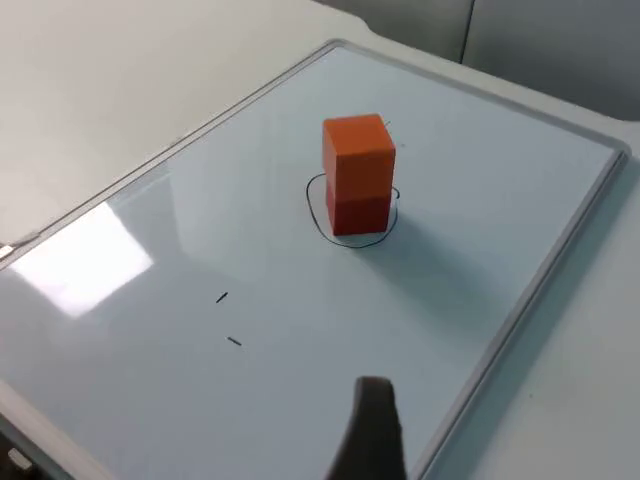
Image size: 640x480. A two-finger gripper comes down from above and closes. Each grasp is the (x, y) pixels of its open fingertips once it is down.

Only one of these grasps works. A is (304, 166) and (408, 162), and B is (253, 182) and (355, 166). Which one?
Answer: A

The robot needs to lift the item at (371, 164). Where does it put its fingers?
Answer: [[314, 166], [396, 159]]

